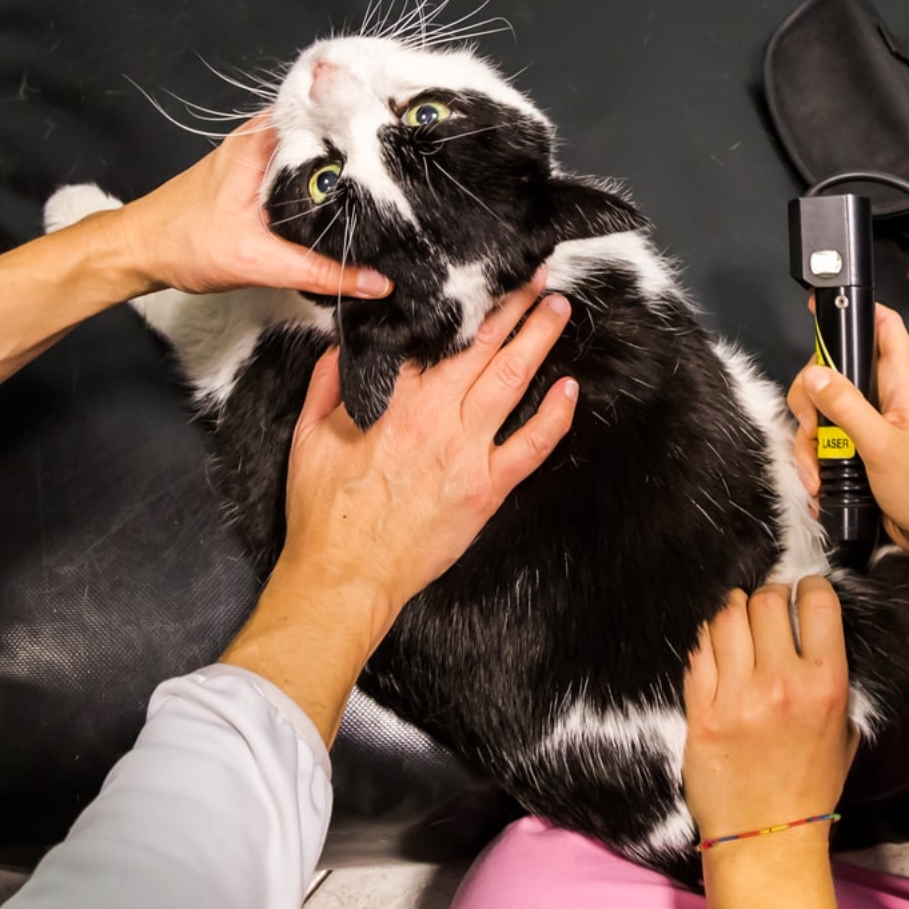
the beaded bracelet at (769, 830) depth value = 0.472 meters
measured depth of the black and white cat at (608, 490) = 0.510 meters
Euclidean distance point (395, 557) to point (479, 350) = 0.106 meters
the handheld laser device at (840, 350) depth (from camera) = 0.496 meters
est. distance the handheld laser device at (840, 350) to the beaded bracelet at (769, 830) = 0.217 meters
